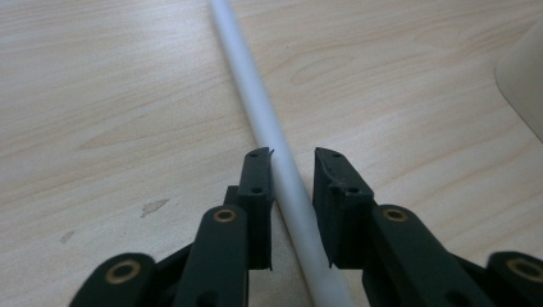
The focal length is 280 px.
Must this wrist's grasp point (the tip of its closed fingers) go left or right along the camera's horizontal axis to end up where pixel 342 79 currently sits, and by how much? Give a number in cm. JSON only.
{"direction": "right", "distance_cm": 2.6}

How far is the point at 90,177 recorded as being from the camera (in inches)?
4.44

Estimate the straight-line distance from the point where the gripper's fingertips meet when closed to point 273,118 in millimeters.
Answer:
26

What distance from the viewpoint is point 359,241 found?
74 millimetres

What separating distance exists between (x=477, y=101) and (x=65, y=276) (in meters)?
0.191

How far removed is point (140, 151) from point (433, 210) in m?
0.124

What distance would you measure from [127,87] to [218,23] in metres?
0.056

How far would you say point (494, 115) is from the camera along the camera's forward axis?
13.3cm

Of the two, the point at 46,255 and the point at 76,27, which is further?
the point at 76,27

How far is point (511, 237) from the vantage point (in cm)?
10.9

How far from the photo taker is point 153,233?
0.343ft

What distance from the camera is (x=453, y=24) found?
0.158 metres

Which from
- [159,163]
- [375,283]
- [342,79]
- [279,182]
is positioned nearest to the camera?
[375,283]

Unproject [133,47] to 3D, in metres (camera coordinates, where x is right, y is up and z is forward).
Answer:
(-0.071, 0.055, 0.142)

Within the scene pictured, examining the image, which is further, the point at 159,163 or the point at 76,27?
the point at 76,27

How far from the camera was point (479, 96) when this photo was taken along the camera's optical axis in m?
0.137

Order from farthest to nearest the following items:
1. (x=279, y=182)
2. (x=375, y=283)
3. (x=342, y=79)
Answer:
(x=342, y=79) > (x=279, y=182) > (x=375, y=283)

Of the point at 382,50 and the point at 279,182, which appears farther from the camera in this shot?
the point at 382,50

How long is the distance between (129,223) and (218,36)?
4.01 inches

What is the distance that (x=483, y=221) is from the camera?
111 millimetres

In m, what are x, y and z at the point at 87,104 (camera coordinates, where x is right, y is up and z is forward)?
(-0.085, 0.023, 0.127)

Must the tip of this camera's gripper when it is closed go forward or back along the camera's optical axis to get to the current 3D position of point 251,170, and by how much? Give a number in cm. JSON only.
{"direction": "back", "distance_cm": 3.2}

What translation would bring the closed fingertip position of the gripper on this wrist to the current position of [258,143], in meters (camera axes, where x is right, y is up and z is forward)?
(-0.015, 0.012, 0.007)

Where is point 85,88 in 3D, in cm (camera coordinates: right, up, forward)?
(-8.8, 3.1, 13.1)

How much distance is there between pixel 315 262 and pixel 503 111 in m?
0.124

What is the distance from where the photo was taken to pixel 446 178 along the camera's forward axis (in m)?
0.118
